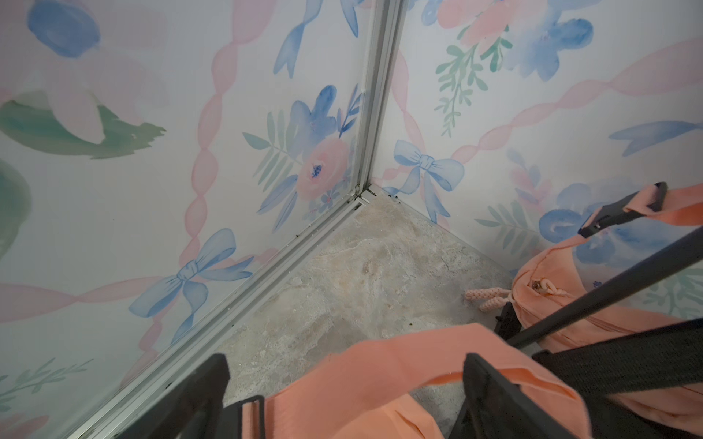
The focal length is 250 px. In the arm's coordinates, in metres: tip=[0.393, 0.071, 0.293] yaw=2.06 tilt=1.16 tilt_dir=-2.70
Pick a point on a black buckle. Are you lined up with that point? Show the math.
Black buckle: at (611, 215)
Spot straight below the gripper: (322, 417)
Error right in the picture ≈ 0.264 m
Error up in the picture ≈ 0.135 m
Picture right, in the arm's axes = (cos(yaw), sin(yaw)) = (cos(2.06), sin(2.06)) = (-0.470, 0.883)
Picture up, in the arm's axes = (-sin(yaw), cos(yaw)) = (-0.883, -0.470)
Move = error right × picture right + error up × picture up = 0.264 × (-0.470, 0.883) + 0.135 × (-0.883, -0.470) = (-0.243, 0.170) m
New position = tip + move = (0.393, 0.071) + (-0.243, 0.170) = (0.150, 0.241) m
Length of the move = √((-0.243)² + 0.170²) = 0.297 m
Lined up (within 0.02 m)? 0.297 ≥ 0.02, so no
